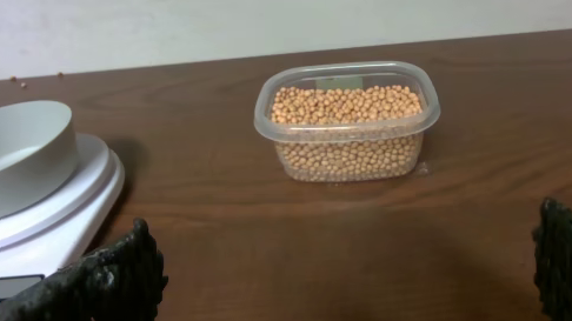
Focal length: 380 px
<question>How far should the hand move laterally to line up with the bowl near (x=19, y=136)?</question>
<answer>Around 0.298 m left.</answer>
<question>How much does the wrist need to advance for the fingertips to be even with the bowl near (x=19, y=136)?</question>
<answer>0.239 m.</answer>
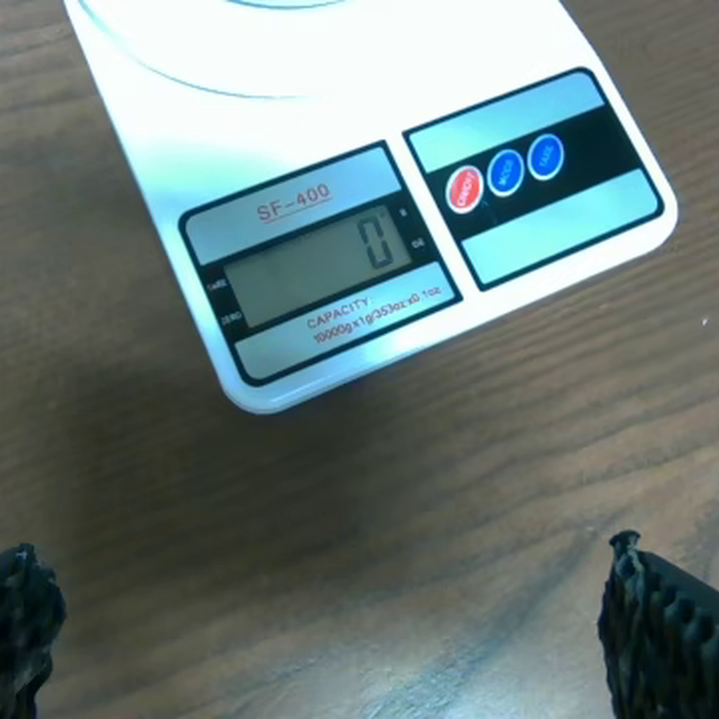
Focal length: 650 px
<question>How far should the hand move laterally to line up with the display near (x=284, y=278)?</question>
<answer>Around 0.013 m left.</answer>
<question>How much does the wrist need to advance for the fingertips to be even with the display near (x=284, y=278)?</question>
<answer>0.108 m.</answer>
